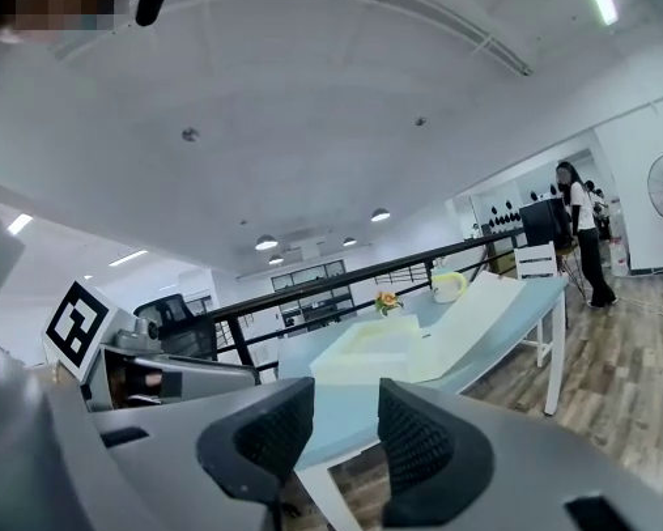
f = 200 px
Point 204,293 is how far from the camera?
16.0ft.

Point to any box.
407,340

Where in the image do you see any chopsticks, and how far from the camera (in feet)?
Not in view.

